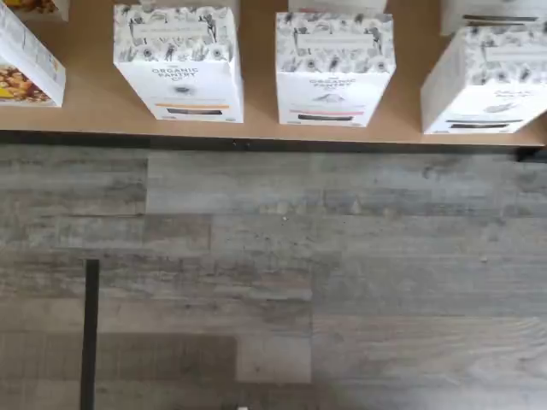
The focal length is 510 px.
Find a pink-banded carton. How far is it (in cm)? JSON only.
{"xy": [334, 67], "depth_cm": 52.7}
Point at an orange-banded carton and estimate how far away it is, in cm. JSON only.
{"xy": [179, 64], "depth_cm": 53.3}
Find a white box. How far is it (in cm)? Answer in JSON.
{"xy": [482, 81], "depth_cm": 52.2}
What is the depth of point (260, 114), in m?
0.709
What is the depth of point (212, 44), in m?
0.528
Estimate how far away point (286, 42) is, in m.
0.530
